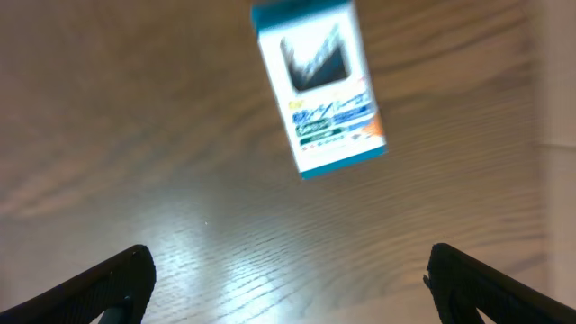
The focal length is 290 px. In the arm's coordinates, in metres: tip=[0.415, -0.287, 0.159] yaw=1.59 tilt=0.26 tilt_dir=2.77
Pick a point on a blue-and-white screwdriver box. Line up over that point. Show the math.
Blue-and-white screwdriver box: at (307, 28)
Spot straight below the gripper: (267, 163)
Error right in the picture ≈ 0.031 m
Error up in the picture ≈ 0.109 m
Picture right, in the arm's axes = (cos(yaw), sin(yaw)) = (cos(1.59), sin(1.59)) = (-0.019, 1.000)
Picture up, in the arm's axes = (-sin(yaw), cos(yaw)) = (-1.000, -0.019)
Move = error right × picture right + error up × picture up = 0.031 × (-0.019, 1.000) + 0.109 × (-1.000, -0.019) = (-0.110, 0.029) m
Goal = tip + move = (0.415, -0.287) + (-0.110, 0.029) = (0.305, -0.258) m
Distance to move = √((-0.110)² + 0.029²) = 0.114 m
Lined up to begin with (within 0.02 m)? 0.114 ≥ 0.02, so no
